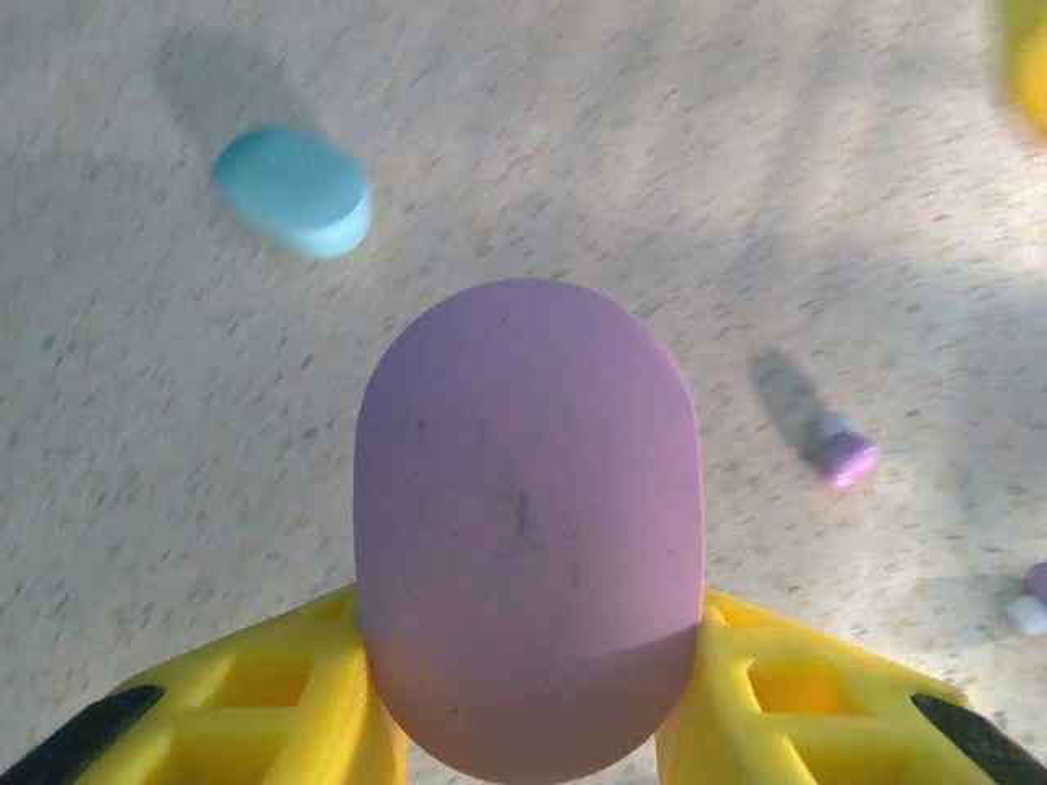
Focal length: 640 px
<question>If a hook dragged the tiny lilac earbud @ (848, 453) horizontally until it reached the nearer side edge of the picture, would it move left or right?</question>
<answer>right</answer>
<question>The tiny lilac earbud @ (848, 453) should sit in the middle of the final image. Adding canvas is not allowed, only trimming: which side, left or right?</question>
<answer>left</answer>
